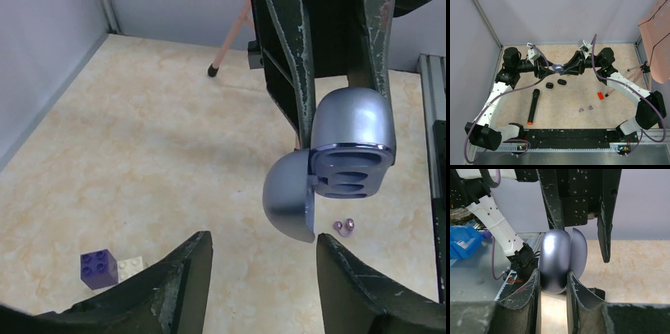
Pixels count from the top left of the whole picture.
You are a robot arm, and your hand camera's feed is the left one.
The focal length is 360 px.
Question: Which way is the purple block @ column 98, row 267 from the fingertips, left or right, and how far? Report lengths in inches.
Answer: Left 7.5 inches

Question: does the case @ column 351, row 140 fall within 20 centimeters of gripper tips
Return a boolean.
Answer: True

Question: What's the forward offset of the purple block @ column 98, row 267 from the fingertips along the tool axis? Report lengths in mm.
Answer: 120 millimeters

